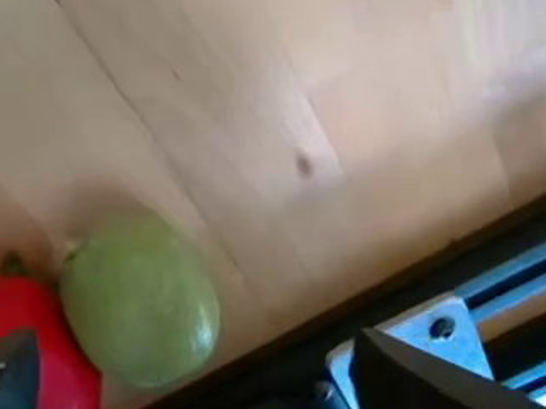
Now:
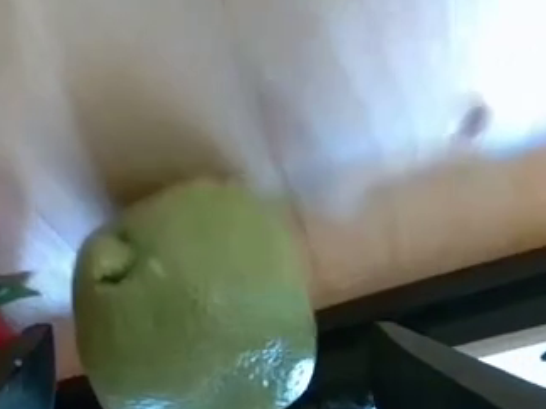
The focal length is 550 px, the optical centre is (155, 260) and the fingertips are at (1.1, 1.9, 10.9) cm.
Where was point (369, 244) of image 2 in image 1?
[286, 269]
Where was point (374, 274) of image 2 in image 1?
[305, 297]
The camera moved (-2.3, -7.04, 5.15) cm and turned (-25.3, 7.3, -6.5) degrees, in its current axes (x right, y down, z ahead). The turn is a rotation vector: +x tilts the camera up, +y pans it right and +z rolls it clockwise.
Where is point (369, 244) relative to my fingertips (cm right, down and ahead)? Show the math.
Same point in image 1: (286, 269)
Lens distortion: small
Corrected for the turn = (286, 269) rotated by (25.3, -7.3, 6.5) degrees = (234, 27)
Shift in y = 27 - 244 = -217 px
Pixels from centre = 27 - 260 = -233 px
Depth = (focal length × move down - pixels from centre × move ahead) / shift = (550 × (-7.04) - (-233) × 5.15) / (-217) = (-3872 - (-1199.95)) / (-217) = -2672.05 / (-217) = 12.3 cm
Right of the camera = (x - centre x) × depth / focal length = (369 - 155) × 12.3 / 550 = 4.8 cm
Down from the camera = (y - centre y) × depth / focal length = (244 - 260) × 12.3 / 550 = -0.4 cm
From the fingertips = (right, down, depth) - fingertips = (4.8, -0.4, 12.3) - (1.1, 1.9, 10.9) = (3.7, -2.3, 1.4) cm
If I closed now, would that point be between the fingertips? no
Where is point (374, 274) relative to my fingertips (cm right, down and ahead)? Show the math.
Same point in image 1: (305, 297)
Lens distortion: small
Corrected for the turn = (305, 297) rotated by (25.3, -7.3, 6.5) degrees = (247, 61)
Shift in y = 61 - 274 = -213 px
Pixels from centre = 61 - 260 = -199 px
Depth = (focal length × move down - pixels from centre × move ahead) / shift = (550 × (-7.04) - (-199) × 5.15) / (-213) = (-3872 - (-1024.85)) / (-213) = -2847.15 / (-213) = 13.4 cm
Right of the camera = (x - centre x) × depth / focal length = (374 - 155) × 13.4 / 550 = 5.3 cm
Down from the camera = (y - centre y) × depth / focal length = (274 - 260) × 13.4 / 550 = 0.3 cm
From the fingertips = (right, down, depth) - fingertips = (5.3, 0.3, 13.4) - (1.1, 1.9, 10.9) = (4.2, -1.6, 2.5) cm
If I closed now, would that point be between the fingertips? no
